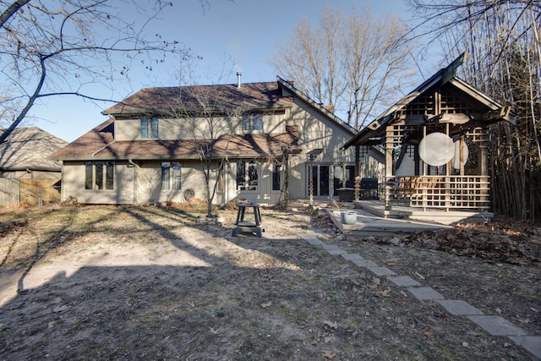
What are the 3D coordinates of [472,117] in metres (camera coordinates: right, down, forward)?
(5.96, -1.87, 7.89)

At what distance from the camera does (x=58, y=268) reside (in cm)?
497

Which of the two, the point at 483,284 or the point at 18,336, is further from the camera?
the point at 483,284

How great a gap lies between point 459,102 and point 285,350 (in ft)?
29.5

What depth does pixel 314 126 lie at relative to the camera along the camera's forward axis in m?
15.7

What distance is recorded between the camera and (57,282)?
4.26 m

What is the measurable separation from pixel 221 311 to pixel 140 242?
4645 millimetres

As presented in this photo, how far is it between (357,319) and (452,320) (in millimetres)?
1010

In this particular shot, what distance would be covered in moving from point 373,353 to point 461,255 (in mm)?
4151

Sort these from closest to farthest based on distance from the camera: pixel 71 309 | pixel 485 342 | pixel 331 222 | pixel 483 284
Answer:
pixel 485 342
pixel 71 309
pixel 483 284
pixel 331 222

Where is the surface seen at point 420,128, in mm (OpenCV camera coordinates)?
(5424, -1864, 9656)

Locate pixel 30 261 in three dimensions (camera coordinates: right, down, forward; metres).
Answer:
(-4.86, 1.64, 5.40)

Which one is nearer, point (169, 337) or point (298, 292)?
point (169, 337)

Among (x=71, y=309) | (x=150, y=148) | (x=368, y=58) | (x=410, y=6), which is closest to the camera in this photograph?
(x=71, y=309)

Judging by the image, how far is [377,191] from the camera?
13.9 m

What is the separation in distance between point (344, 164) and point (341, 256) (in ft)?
34.6

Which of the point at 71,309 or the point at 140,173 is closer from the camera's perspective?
the point at 71,309

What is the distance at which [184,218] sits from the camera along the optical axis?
10375 millimetres

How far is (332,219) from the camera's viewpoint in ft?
28.9

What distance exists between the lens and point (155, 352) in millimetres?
2385

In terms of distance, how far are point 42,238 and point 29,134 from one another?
1987 centimetres

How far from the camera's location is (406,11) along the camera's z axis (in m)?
4.88

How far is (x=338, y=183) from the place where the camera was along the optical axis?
50.3ft
